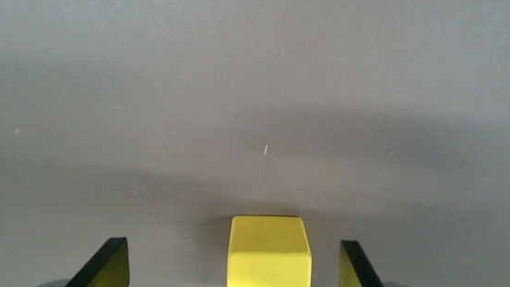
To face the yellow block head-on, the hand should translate 1.5 cm to the right and 3.5 cm down.
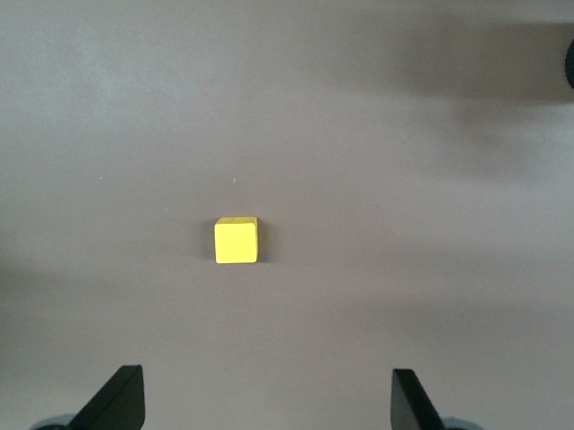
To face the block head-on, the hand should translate 6.1 cm to the left and 0.2 cm up.
